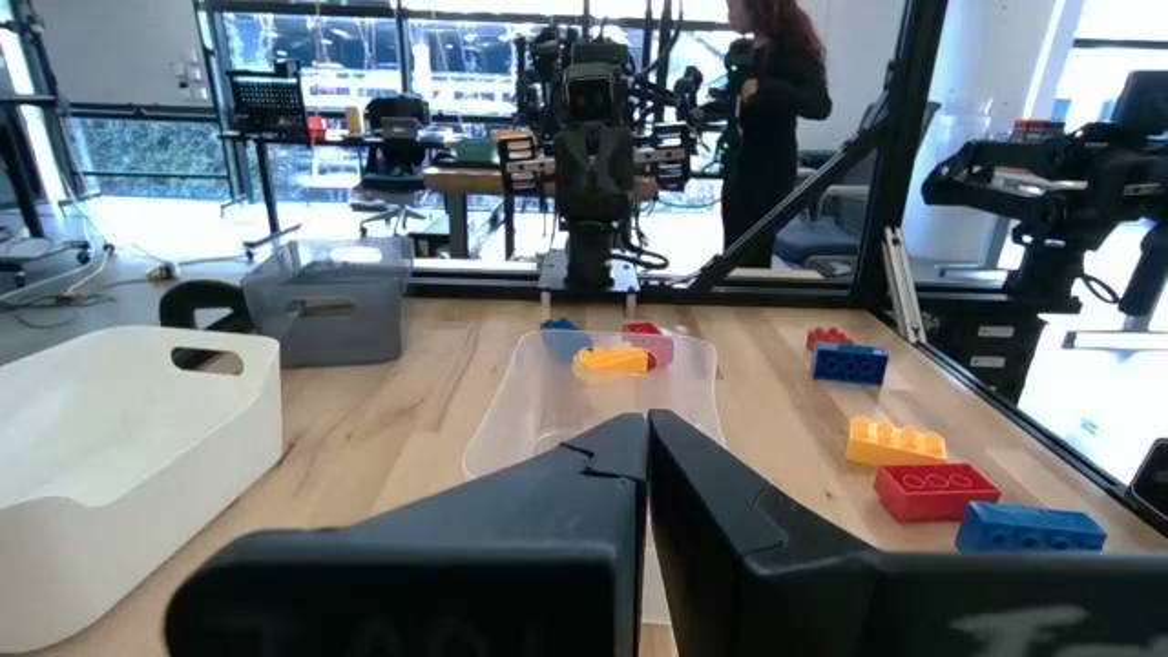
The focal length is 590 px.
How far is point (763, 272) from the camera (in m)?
0.85
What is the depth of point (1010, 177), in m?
0.72
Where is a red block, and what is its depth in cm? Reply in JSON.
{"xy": [926, 493], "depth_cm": 37.3}
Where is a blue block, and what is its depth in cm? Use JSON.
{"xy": [1004, 528], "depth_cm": 33.4}
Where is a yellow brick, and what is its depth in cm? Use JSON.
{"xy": [882, 444], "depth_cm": 43.2}
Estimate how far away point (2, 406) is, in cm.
34.6
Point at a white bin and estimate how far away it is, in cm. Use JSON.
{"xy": [139, 440], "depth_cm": 41.4}
